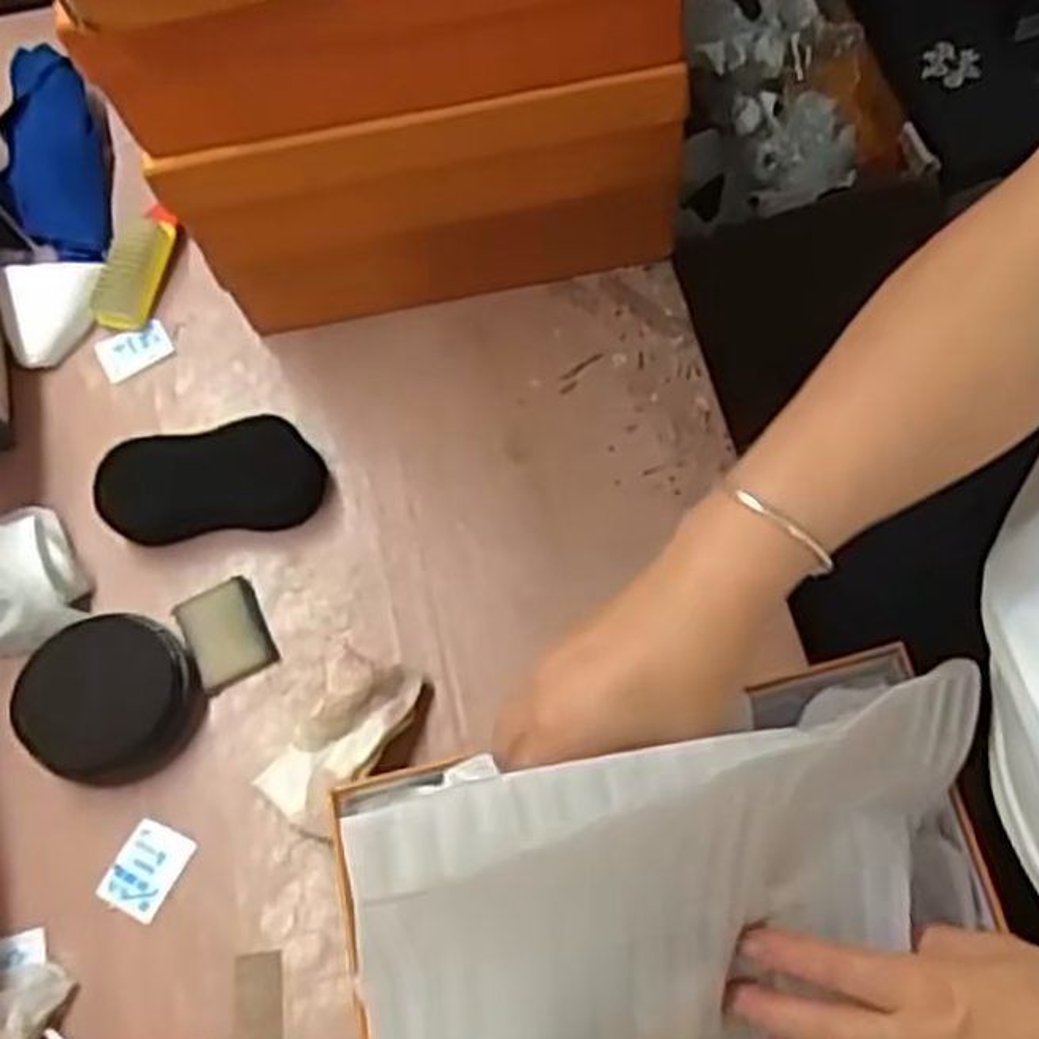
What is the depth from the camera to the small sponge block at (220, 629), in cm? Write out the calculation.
Edge pixels: (207, 589), (246, 679)
Physical size across the line of sight ≈ 5.7 cm
Size in the image = sqrt((246 - 207)^2 + (679 - 589)^2) = 98 px
Focal length ≈ 1130 px
Depth = focal length * physical size / size in the image = 1130 * 5.7 / 98 = 65.7 cm
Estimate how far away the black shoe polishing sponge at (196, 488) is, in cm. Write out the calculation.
Edge pixels: (94, 506), (325, 463)
Physical size across the line of sight ≈ 14.1 cm
Size in the image = sqrt((325 - 94)^2 + (506 - 463)^2) = 235 px
Depth = focal length * physical size / size in the image = 1130 * 14.1 / 235 = 67.8 cm
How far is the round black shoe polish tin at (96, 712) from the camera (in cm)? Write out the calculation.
Edge pixels: (9, 701), (207, 701)
Physical size across the line of sight ≈ 11.0 cm
Size in the image = 207 - 9 = 198 px
Depth = focal length * physical size / size in the image = 1130 * 11.0 / 198 = 62.8 cm
